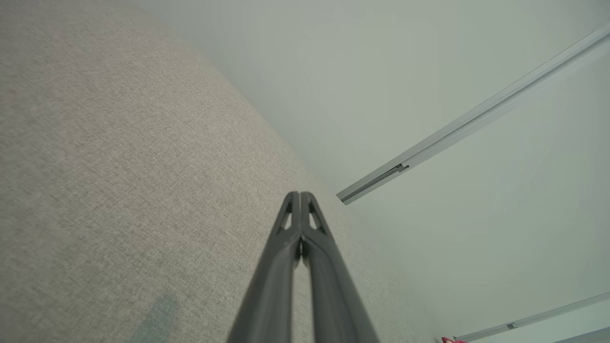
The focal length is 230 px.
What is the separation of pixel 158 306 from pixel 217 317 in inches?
1.56

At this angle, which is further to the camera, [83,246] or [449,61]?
[449,61]

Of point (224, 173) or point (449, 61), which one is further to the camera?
point (449, 61)

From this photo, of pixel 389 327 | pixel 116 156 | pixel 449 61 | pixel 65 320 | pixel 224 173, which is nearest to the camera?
pixel 65 320

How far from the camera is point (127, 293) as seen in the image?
0.13 metres

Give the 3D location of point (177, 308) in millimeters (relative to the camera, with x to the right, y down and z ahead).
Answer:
(-78, 88, 141)

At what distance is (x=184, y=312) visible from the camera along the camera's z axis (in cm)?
14.2

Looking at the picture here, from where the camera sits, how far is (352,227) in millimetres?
393

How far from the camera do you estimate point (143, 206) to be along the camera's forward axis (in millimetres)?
157

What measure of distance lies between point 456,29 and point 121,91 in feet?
1.56

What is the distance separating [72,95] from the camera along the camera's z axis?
162mm

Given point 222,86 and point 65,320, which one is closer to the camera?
point 65,320

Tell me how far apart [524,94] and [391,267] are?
0.42 meters

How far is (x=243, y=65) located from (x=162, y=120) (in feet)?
1.35

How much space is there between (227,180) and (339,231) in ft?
0.62

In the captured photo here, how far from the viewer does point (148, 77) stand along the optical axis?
0.759 feet

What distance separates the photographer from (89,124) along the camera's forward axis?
160 mm

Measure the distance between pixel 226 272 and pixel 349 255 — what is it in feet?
0.66

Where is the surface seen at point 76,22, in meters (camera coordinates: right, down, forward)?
(-0.209, -0.132, 0.201)

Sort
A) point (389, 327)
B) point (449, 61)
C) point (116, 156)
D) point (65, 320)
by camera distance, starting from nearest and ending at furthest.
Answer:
point (65, 320) < point (116, 156) < point (389, 327) < point (449, 61)

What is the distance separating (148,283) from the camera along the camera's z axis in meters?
0.14

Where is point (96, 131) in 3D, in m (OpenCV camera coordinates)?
(-0.147, -0.024, 0.161)

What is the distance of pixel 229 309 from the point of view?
0.16 metres
